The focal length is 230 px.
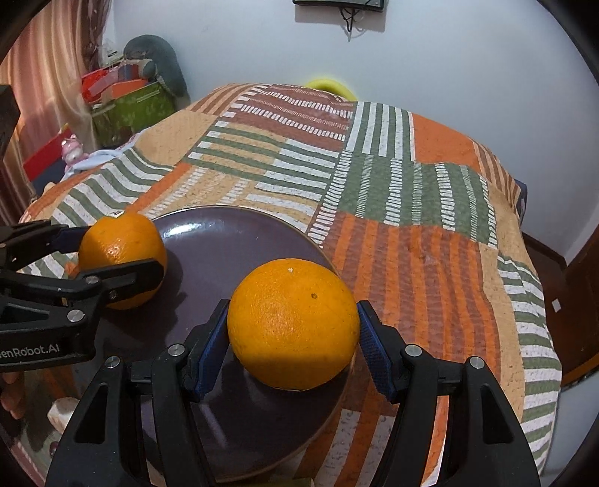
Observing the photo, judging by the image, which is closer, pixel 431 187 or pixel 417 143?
pixel 431 187

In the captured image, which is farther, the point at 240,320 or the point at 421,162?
the point at 421,162

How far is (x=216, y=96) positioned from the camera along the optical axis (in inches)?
13.23

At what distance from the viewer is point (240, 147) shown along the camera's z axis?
0.289 m

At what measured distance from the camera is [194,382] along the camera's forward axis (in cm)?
6.3

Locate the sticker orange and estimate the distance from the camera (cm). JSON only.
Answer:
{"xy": [122, 258], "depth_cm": 10.4}

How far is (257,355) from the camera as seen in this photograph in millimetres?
88

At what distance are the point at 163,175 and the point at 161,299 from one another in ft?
0.607

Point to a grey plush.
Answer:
(160, 57)

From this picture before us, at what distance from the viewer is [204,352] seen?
0.245 feet

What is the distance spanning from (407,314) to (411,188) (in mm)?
167

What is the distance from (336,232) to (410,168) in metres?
0.157

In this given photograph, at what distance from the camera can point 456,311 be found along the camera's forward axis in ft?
0.473

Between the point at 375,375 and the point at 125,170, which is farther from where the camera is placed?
the point at 125,170

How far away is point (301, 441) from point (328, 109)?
1.397 ft

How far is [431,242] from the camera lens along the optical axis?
7.67 inches

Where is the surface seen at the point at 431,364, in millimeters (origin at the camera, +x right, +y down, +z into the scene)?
(48, 41, 63)

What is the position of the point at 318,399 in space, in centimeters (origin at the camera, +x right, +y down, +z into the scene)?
(1.3, 7.7, 9.9)

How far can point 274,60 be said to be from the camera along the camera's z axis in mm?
877
